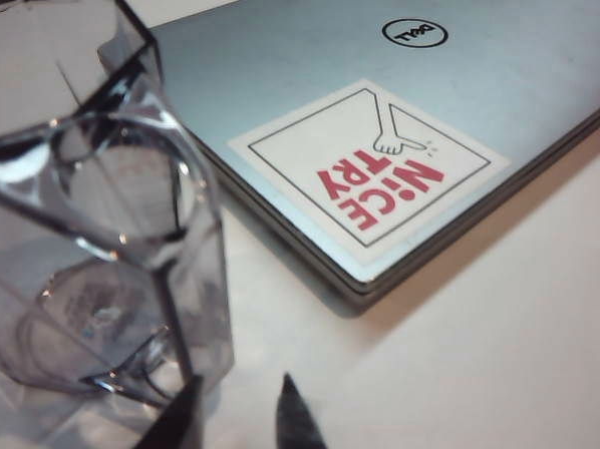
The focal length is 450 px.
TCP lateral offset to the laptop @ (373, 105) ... 2.0 in to the right.
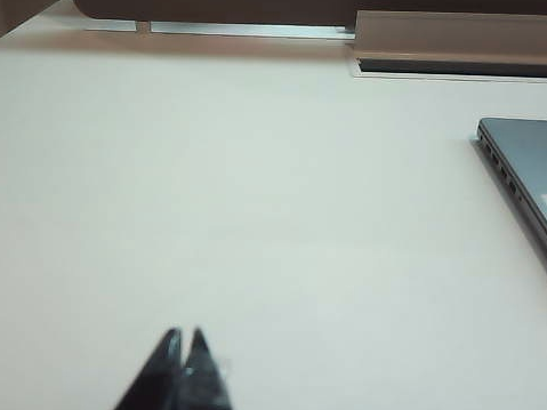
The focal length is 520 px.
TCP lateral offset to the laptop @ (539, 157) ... 10.1 in to the right.
